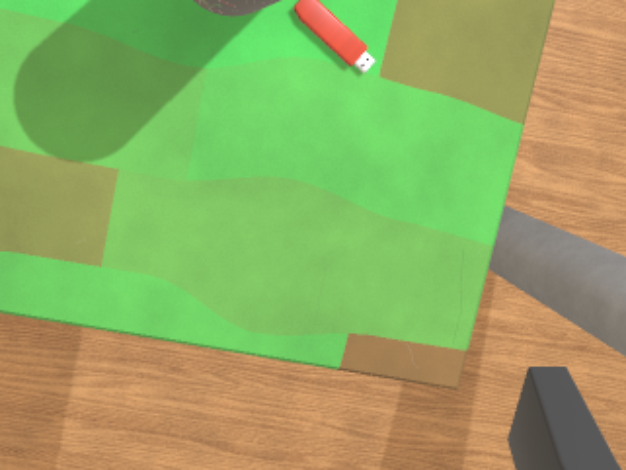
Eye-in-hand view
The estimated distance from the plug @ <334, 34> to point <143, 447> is 1.045m.
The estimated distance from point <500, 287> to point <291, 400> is 0.359m.
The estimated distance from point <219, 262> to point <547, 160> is 1.016m.
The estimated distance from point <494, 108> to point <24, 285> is 0.238m.
